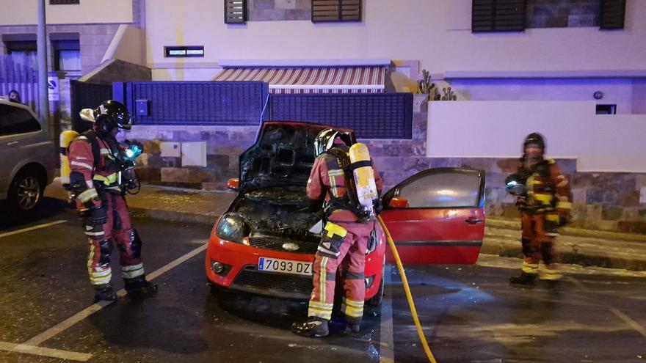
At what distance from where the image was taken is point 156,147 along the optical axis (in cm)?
1099

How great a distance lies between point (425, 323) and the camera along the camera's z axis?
458cm

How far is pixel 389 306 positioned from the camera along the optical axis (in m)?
4.97

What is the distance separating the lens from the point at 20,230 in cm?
750

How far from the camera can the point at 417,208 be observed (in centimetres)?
557

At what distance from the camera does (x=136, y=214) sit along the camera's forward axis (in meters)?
8.88

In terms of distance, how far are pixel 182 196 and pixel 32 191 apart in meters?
2.69

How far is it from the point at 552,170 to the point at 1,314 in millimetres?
5613

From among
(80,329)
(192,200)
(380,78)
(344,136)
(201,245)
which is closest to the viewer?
(80,329)

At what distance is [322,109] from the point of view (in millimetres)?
10477

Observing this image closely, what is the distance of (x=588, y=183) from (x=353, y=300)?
7.12 meters

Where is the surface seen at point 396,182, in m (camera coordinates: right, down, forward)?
(1.45, 0.01, 10.09)

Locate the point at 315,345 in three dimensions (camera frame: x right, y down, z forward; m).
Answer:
(-0.06, 1.29, 4.00)

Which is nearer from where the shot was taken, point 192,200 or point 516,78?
point 192,200

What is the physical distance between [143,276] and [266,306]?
1283mm

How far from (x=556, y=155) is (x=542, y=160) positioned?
14.1 feet

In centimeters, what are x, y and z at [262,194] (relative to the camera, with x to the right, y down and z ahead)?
(-63, 14, 531)

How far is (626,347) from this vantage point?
4125 mm

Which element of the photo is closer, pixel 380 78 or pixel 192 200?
pixel 192 200

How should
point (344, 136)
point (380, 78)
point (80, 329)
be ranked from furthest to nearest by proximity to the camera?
point (380, 78) > point (344, 136) > point (80, 329)

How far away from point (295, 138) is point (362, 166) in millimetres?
1748

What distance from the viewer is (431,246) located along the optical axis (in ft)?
18.1

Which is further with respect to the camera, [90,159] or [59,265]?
[59,265]
